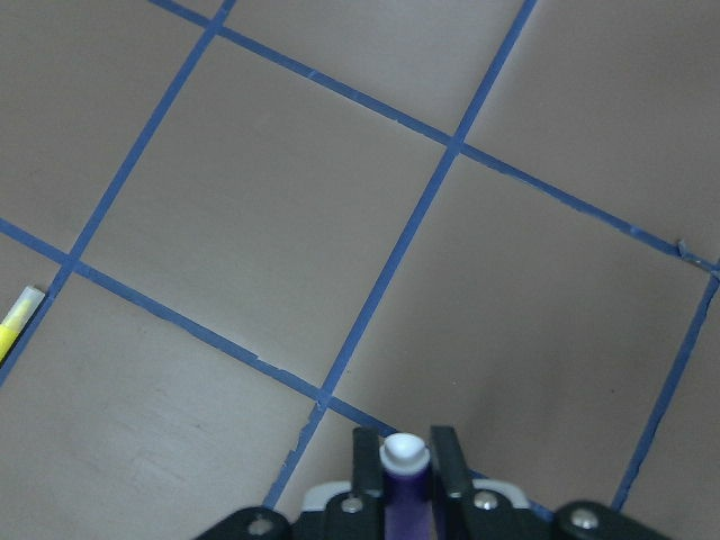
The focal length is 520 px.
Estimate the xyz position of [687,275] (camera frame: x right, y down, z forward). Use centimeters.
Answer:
(27.1, 0.2, 43.5)

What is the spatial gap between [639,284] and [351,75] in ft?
0.99

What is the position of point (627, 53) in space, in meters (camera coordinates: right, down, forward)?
(0.235, -0.195, 0.464)

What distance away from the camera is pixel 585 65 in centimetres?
46.2

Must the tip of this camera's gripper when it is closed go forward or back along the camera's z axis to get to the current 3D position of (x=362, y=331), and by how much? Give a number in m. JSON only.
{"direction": "forward", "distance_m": 0.267}

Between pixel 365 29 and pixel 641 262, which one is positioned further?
pixel 365 29

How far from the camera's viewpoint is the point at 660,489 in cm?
40.9

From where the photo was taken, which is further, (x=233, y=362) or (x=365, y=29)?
(x=365, y=29)

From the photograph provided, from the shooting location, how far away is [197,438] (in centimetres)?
41.5

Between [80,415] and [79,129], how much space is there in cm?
24.2

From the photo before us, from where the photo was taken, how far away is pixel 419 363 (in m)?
0.42

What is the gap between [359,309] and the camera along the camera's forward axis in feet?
1.41

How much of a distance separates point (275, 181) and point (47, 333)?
8.81 inches

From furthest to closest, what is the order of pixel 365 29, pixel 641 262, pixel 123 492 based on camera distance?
pixel 365 29, pixel 641 262, pixel 123 492

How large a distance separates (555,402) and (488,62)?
29.7 centimetres

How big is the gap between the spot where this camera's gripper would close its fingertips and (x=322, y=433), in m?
0.27

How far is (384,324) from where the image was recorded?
428 mm

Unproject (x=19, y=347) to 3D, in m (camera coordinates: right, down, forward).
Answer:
(-0.280, 0.061, 0.424)

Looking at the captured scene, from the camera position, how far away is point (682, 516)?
1.332 feet

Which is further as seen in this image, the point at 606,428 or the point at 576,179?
the point at 576,179

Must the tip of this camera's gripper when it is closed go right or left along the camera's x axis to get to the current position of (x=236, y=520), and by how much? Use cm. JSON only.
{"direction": "left", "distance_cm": 3.8}

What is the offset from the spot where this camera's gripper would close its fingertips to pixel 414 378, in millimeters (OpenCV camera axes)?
(29, 29, 262)

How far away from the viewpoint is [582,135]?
453 mm

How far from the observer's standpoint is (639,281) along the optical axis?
0.43 meters

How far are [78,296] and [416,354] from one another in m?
0.28

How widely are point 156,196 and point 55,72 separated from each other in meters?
0.15

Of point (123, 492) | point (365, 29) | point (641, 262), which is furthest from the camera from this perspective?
point (365, 29)
